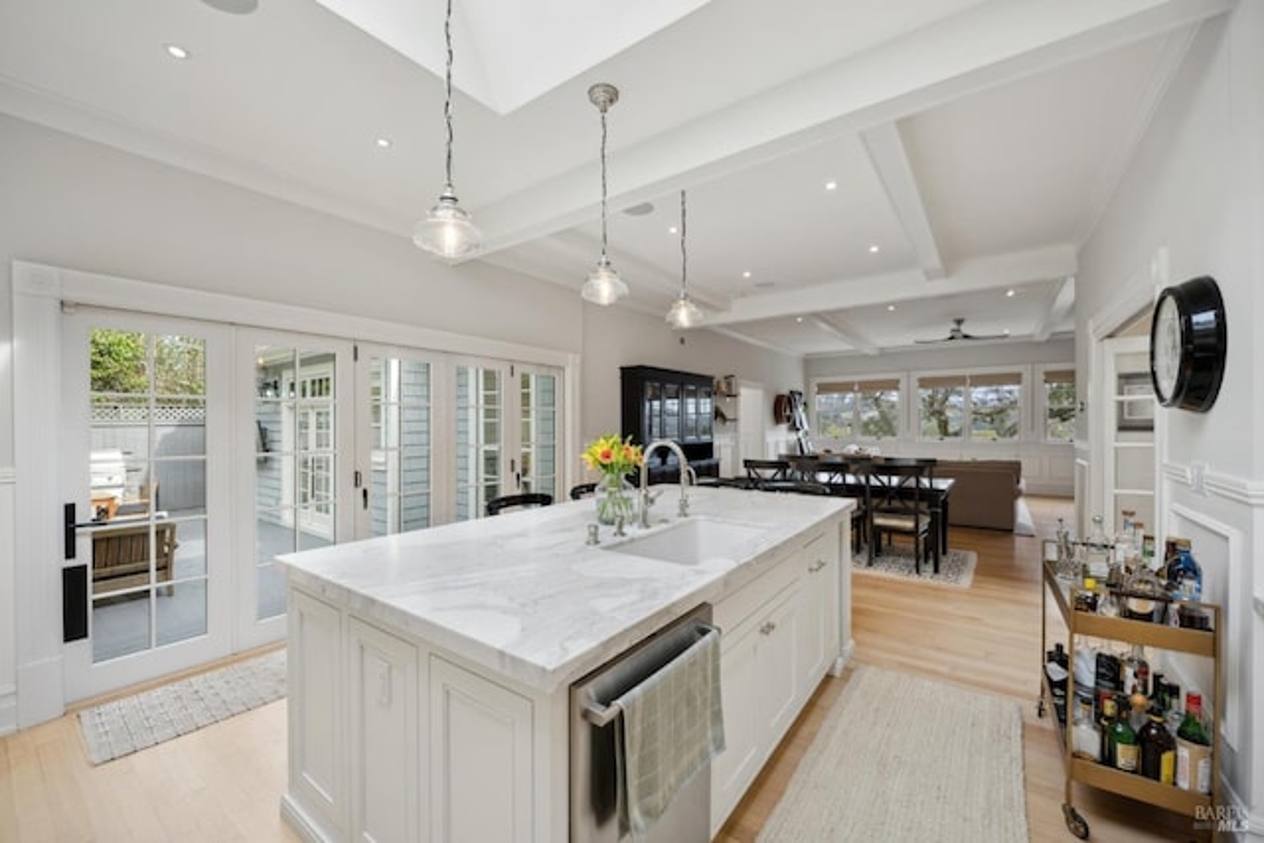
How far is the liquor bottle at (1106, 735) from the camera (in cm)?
177.1
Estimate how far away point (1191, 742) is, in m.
1.61
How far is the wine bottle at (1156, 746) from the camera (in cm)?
168.7
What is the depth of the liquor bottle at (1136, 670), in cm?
177.7
